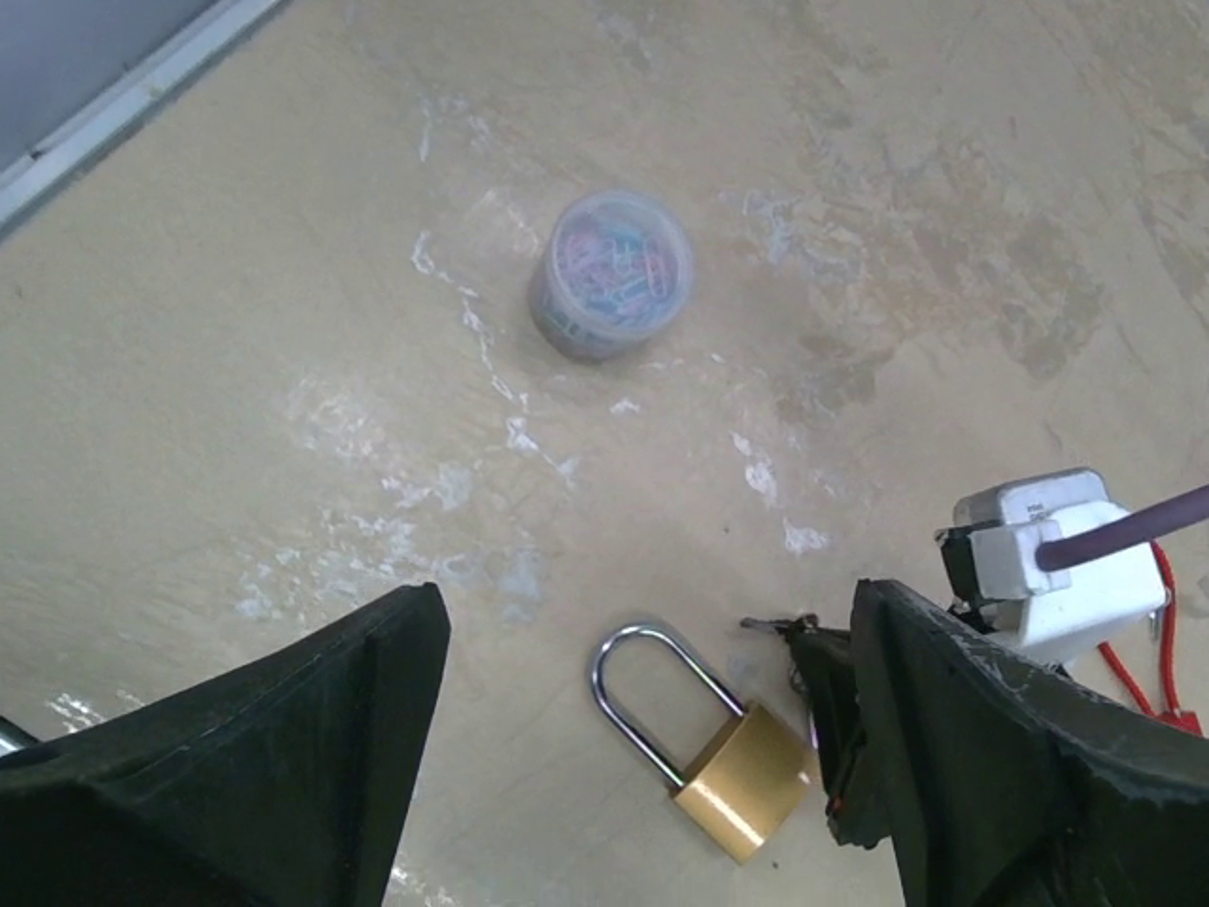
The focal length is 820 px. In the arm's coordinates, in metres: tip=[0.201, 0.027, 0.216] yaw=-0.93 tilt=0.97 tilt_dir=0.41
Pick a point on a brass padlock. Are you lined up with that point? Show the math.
Brass padlock: at (739, 788)
Going straight down, the gripper lands at: (517, 567)
Error right in the image: about 0.096 m
Error up in the image: about -0.097 m
Image right, in the arm's axes = (cos(yaw), sin(yaw)) = (cos(-0.93), sin(-0.93)) = (0.598, -0.802)
Image up, in the arm's axes = (-sin(yaw), cos(yaw)) = (0.802, 0.598)
Move = error right * image right + error up * image up = 0.096 * (0.598, -0.802) + (-0.097) * (0.802, 0.598) = (-0.020, -0.135) m
Target = tip + move = (0.201, 0.027) + (-0.020, -0.135) = (0.181, -0.108) m
Length of the move = sqrt((-0.020)^2 + (-0.135)^2) = 0.136 m
Lined up (within 0.02 m)? 0.136 >= 0.02, so no
